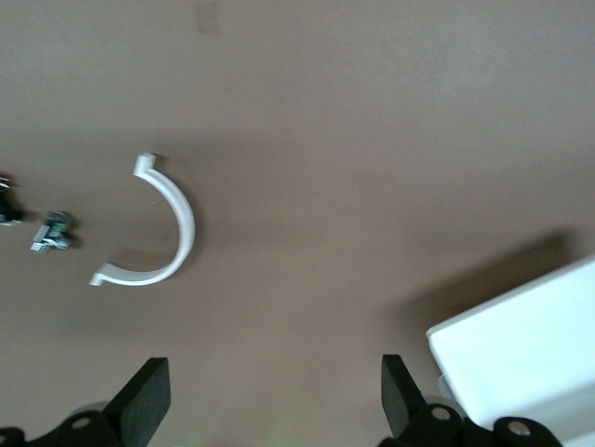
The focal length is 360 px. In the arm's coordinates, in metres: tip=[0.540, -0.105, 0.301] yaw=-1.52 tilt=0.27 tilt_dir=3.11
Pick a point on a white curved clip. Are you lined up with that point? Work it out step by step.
White curved clip: pixel (110, 274)
Spot straight below the gripper: (296, 192)
Error right in the image ≈ -0.247 m
Error up in the image ≈ -0.101 m
Image right, in the arm's axes = (cos(yaw), sin(yaw)) = (cos(-1.52), sin(-1.52)) = (0.051, -0.999)
Image up, in the arm's axes = (-sin(yaw), cos(yaw)) = (0.999, 0.051)
Move = error right × image right + error up × image up = -0.247 × (0.051, -0.999) + (-0.101) × (0.999, 0.051) = (-0.113, 0.242) m
Goal = tip + move = (0.540, -0.105) + (-0.113, 0.242) = (0.427, 0.137) m
Length of the move = √((-0.113)² + 0.242²) = 0.267 m
Lined up (within 0.02 m)? 0.267 ≥ 0.02, so no
